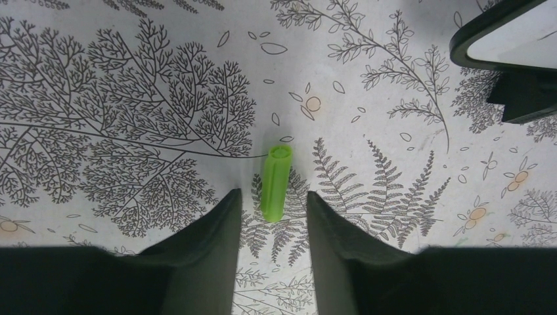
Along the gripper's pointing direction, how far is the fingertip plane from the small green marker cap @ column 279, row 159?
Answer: Roughly 7 mm.
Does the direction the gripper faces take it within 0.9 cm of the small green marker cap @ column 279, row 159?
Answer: no
